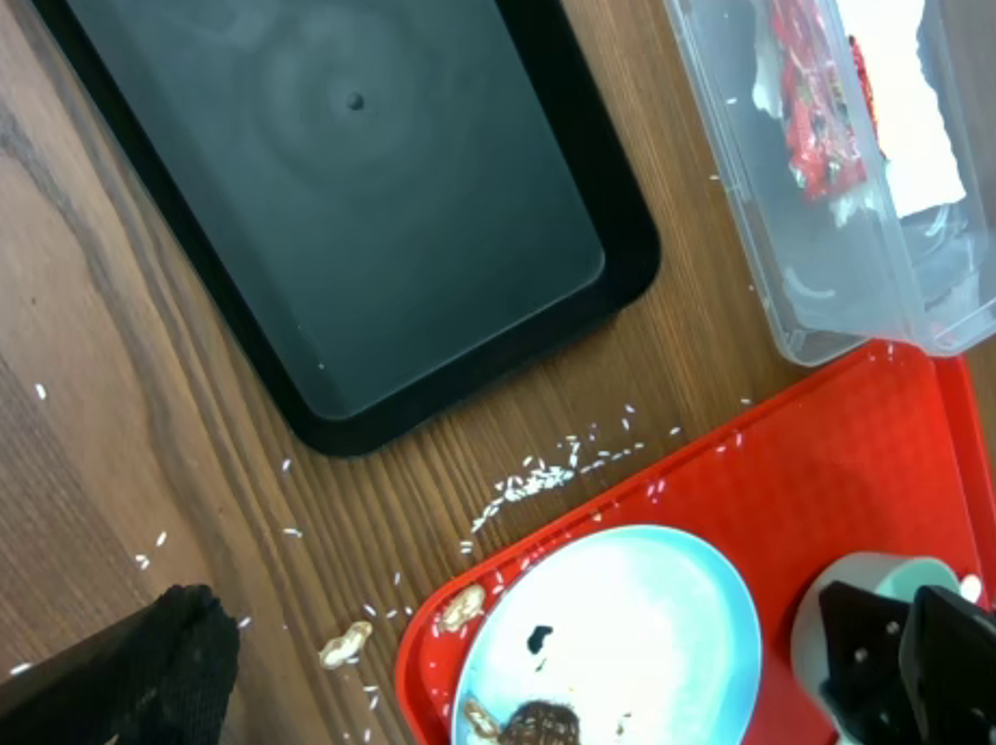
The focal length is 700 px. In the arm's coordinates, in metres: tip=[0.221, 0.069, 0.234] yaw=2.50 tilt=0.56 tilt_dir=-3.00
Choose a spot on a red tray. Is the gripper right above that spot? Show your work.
Red tray: pixel (843, 471)
Spot straight below the gripper: (343, 409)
Offset right in the image: about 0.308 m
Offset up in the image: about -0.051 m
Image right, in the arm's axes = (cos(yaw), sin(yaw)) = (cos(2.50), sin(2.50)) = (-0.801, 0.598)
Image up, in the arm's axes = (-sin(yaw), cos(yaw)) = (-0.598, -0.801)
Move = offset right * image right + offset up * image up = 0.308 * (-0.801, 0.598) + (-0.051) * (-0.598, -0.801) = (-0.216, 0.225) m
New position = tip + move = (0.221, 0.069) + (-0.216, 0.225) = (0.005, 0.294) m
Distance to move = sqrt((-0.216)^2 + 0.225^2) = 0.312 m
Lined up (within 0.02 m)? 0.312 >= 0.02, so no
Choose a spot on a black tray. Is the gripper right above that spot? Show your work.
Black tray: pixel (493, 171)
Spot straight below the gripper: (343, 409)
Offset right in the image: about 0.070 m
Offset up in the image: about 0.115 m
Image right, in the arm's axes = (cos(yaw), sin(yaw)) = (cos(2.50), sin(2.50)) = (-0.801, 0.598)
Image up, in the arm's axes = (-sin(yaw), cos(yaw)) = (-0.598, -0.801)
Move = offset right * image right + offset up * image up = 0.070 * (-0.801, 0.598) + 0.115 * (-0.598, -0.801) = (-0.125, -0.050) m
New position = tip + move = (0.221, 0.069) + (-0.125, -0.050) = (0.096, 0.019) m
Distance to move = sqrt((-0.125)^2 + (-0.050)^2) = 0.135 m
Lined up (within 0.02 m)? 0.135 >= 0.02, so no
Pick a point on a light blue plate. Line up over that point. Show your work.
Light blue plate: pixel (638, 592)
Spot straight below the gripper: (343, 409)
Offset right in the image: about 0.154 m
Offset up in the image: about -0.106 m
Image right, in the arm's axes = (cos(yaw), sin(yaw)) = (cos(2.50), sin(2.50)) = (-0.801, 0.598)
Image up, in the arm's axes = (-sin(yaw), cos(yaw)) = (-0.598, -0.801)
Move = offset right * image right + offset up * image up = 0.154 * (-0.801, 0.598) + (-0.106) * (-0.598, -0.801) = (-0.060, 0.177) m
New position = tip + move = (0.221, 0.069) + (-0.060, 0.177) = (0.161, 0.246) m
Distance to move = sqrt((-0.060)^2 + 0.177^2) = 0.187 m
Lined up to begin with (within 0.02 m)? 0.187 >= 0.02, so no
